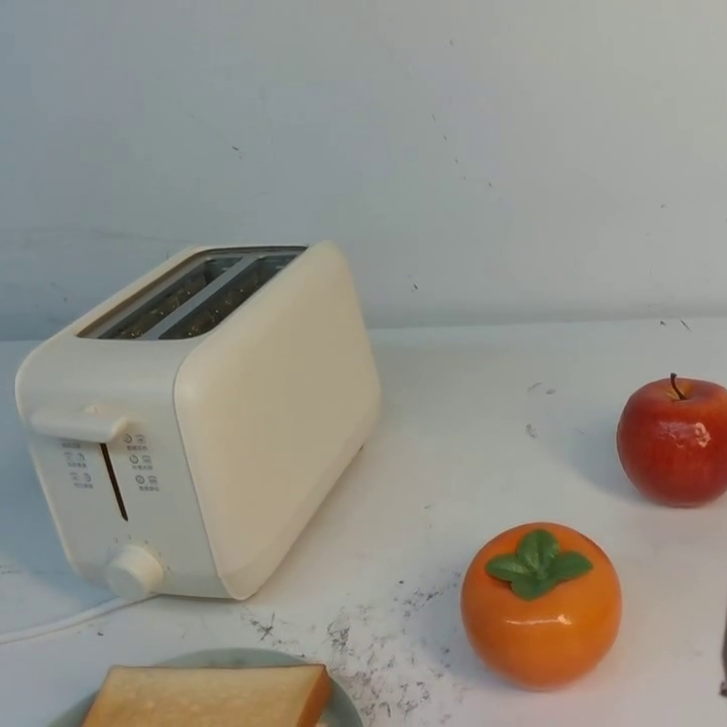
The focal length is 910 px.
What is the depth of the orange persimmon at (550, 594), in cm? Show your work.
Physical span ≈ 8.3 cm
Endpoints: (483, 662), (598, 547)
Apparent span = √((598 - 483)² + (662 - 547)²) = 163 px
Depth = focal length · physical span / apparent span = 910 · 8.3 / 163 = 46.3 cm
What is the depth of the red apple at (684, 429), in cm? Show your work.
Physical span ≈ 8.1 cm
Endpoints: (668, 505), (695, 379)
Apparent span = √((695 - 668)² + (505 - 379)²) = 129 px
Depth = focal length · physical span / apparent span = 910 · 8.1 / 129 = 57.1 cm
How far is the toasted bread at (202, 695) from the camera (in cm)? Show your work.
Physical span ≈ 12.0 cm
Endpoints: (97, 695), (329, 695)
Apparent span = 329 - 97 = 232 px
Depth = focal length · physical span / apparent span = 910 · 12.0 / 232 = 47.1 cm
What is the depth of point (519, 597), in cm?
45.3
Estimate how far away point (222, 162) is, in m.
0.874
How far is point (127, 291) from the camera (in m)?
0.614
